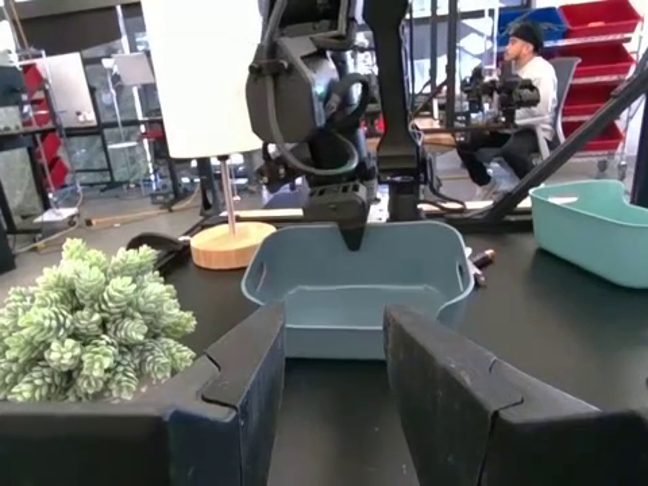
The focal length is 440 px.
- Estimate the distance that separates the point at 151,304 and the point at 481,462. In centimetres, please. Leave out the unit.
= 27
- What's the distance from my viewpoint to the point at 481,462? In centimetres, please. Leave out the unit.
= 6
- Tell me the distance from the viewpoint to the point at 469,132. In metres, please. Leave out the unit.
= 2.10
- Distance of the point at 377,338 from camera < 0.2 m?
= No
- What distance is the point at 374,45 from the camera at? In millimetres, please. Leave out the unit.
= 595
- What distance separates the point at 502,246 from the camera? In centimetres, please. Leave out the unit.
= 59
